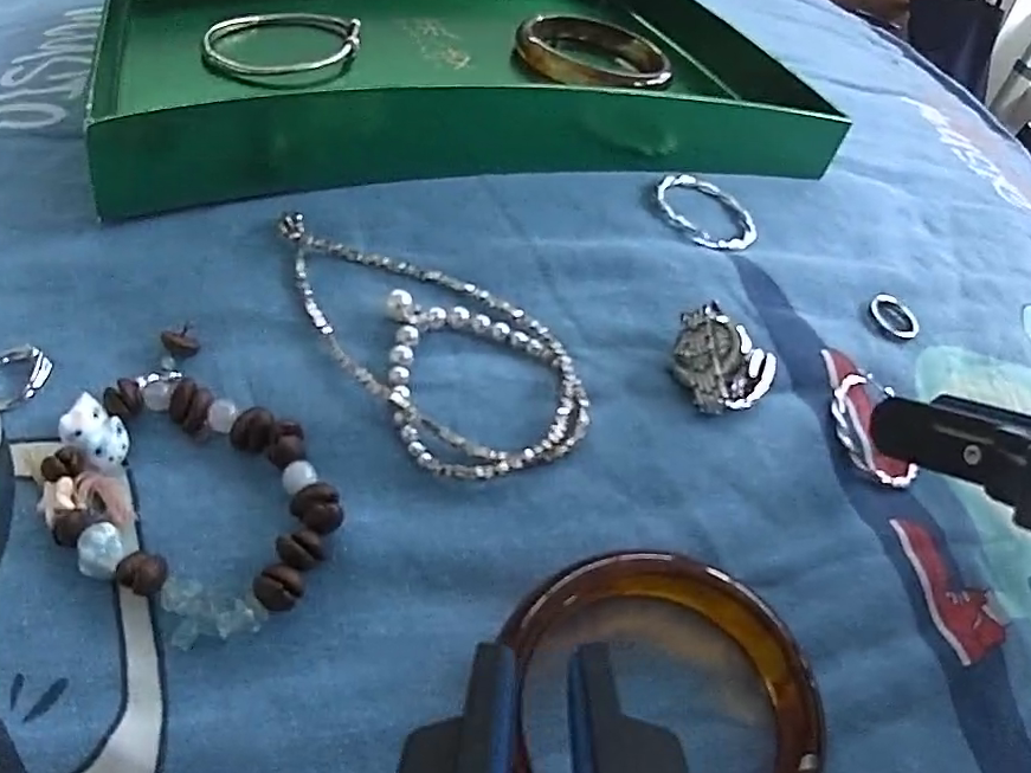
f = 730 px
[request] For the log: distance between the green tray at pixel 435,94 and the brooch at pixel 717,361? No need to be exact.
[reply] about 5 inches
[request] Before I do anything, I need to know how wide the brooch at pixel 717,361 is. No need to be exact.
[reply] about 1 inch
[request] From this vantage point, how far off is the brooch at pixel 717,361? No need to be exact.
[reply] about 8 inches
